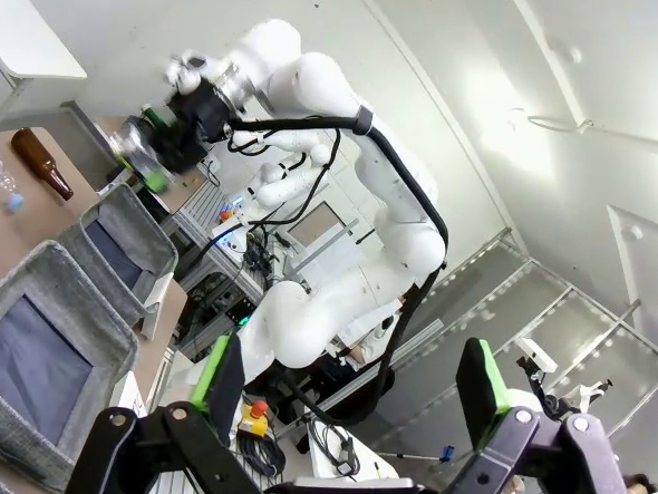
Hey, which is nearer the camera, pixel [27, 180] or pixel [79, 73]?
Pixel [27, 180]
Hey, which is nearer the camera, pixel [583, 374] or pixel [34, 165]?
Pixel [34, 165]
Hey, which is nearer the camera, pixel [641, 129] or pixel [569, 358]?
Pixel [641, 129]
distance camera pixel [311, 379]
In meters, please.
Around 2.89 m
